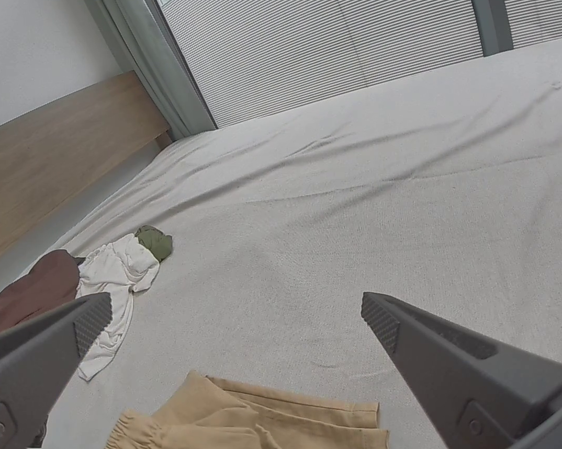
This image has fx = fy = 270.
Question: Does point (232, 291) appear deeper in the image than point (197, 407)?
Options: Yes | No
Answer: Yes

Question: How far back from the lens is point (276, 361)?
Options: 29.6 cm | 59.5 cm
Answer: 29.6 cm

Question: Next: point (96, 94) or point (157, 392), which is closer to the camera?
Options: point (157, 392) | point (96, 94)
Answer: point (157, 392)

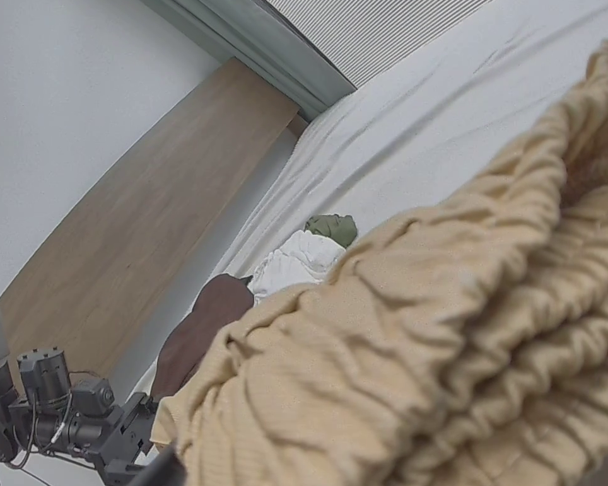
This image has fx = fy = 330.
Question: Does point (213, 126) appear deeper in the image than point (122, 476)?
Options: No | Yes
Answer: Yes

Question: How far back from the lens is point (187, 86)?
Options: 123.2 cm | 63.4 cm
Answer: 123.2 cm

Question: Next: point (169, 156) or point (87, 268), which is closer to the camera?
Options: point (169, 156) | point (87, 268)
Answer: point (87, 268)

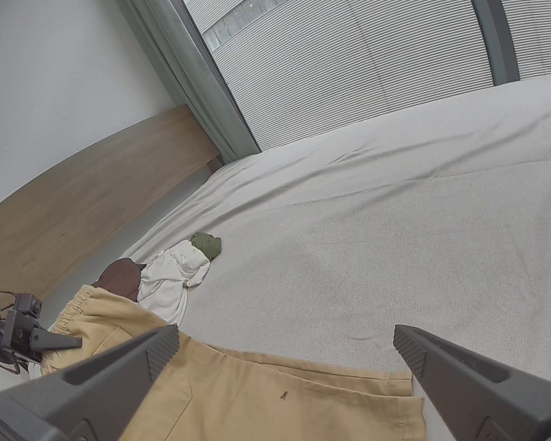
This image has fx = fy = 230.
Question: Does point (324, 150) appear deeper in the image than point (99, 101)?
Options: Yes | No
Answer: No

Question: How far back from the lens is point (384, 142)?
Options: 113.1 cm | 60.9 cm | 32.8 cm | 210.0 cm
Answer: 60.9 cm

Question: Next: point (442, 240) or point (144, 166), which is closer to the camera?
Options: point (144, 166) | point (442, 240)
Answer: point (442, 240)

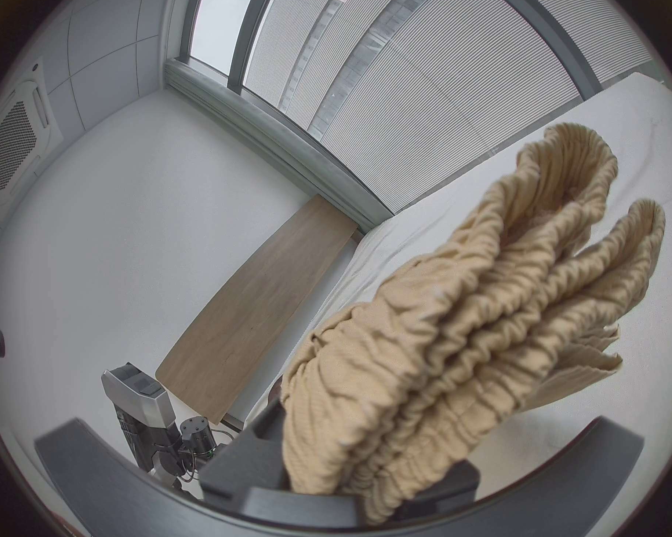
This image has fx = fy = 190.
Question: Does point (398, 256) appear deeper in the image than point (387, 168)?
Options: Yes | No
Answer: No

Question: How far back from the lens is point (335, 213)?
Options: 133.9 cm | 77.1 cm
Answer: 133.9 cm

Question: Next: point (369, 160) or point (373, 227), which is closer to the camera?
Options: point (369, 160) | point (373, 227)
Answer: point (369, 160)

